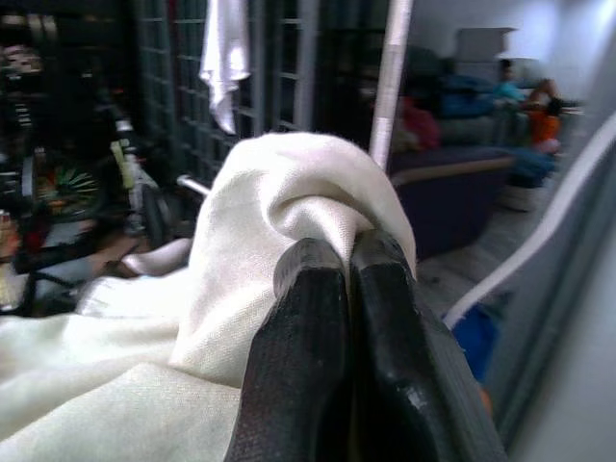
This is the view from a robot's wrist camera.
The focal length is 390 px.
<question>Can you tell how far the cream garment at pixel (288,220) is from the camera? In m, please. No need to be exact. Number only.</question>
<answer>0.10</answer>
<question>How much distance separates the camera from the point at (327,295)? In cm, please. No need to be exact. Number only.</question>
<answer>7</answer>
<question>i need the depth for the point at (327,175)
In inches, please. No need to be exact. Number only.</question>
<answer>4</answer>
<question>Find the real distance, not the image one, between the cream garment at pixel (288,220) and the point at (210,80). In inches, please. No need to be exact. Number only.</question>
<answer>49</answer>
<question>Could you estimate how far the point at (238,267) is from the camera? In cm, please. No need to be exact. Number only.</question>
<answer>11</answer>
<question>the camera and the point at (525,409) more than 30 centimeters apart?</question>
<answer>yep</answer>
